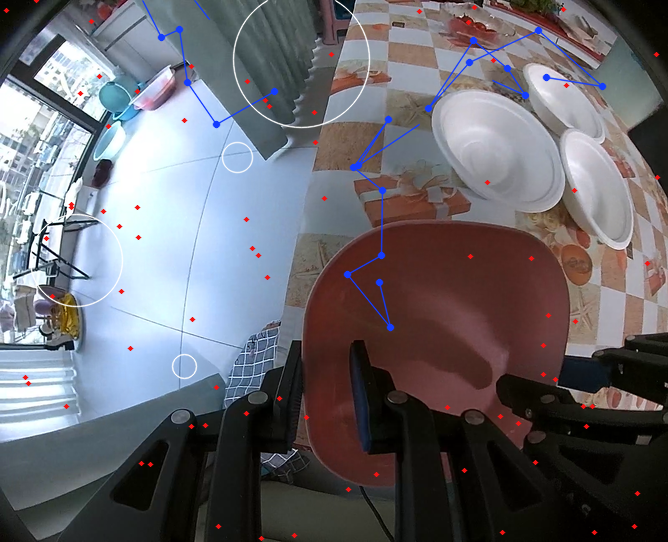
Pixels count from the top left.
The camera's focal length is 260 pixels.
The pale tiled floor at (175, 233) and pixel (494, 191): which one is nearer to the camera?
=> pixel (494, 191)
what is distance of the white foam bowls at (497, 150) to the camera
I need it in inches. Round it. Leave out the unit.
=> 8
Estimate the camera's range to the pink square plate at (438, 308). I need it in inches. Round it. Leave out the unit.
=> 5
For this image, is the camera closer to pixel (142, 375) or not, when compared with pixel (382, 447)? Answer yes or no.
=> no
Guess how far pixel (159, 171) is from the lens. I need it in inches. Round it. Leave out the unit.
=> 41
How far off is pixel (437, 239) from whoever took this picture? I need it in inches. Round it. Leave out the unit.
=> 4
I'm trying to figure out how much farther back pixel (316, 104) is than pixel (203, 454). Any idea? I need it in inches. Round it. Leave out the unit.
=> 33
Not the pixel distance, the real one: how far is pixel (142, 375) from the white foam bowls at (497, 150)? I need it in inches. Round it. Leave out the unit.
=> 55
